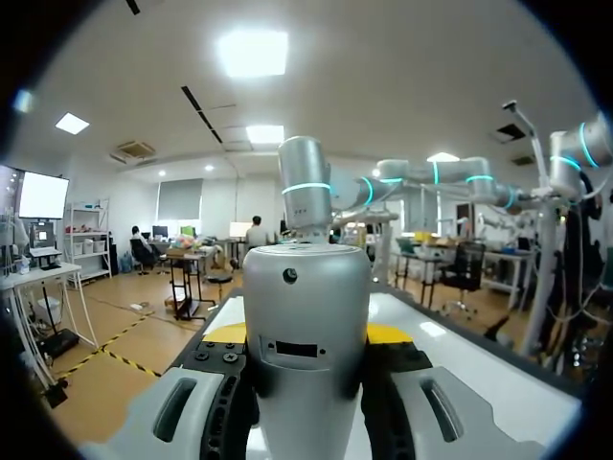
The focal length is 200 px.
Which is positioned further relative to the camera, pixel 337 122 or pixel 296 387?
pixel 337 122

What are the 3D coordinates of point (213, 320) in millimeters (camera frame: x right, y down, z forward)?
(-267, 226, 473)

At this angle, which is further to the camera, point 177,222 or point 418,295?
point 177,222

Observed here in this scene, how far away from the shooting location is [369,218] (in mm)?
2027

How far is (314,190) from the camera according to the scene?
376mm

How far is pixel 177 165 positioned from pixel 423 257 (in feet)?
16.31

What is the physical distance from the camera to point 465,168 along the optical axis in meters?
0.59

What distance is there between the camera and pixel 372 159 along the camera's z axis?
4.23 m

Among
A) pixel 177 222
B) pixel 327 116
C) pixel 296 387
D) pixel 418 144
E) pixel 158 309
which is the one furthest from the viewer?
pixel 177 222

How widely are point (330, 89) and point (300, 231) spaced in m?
2.31

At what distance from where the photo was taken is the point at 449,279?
6.810 ft

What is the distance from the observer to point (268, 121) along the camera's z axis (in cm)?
267.2

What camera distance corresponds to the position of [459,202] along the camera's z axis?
4.20 m

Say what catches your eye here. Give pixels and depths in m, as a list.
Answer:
- silver probe [306,288]: 0.064 m

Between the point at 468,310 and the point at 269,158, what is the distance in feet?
14.76

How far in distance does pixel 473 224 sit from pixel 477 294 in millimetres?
2258

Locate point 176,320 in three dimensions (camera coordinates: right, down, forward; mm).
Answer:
(-1538, 953, 1806)

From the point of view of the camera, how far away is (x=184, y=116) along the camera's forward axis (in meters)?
2.08
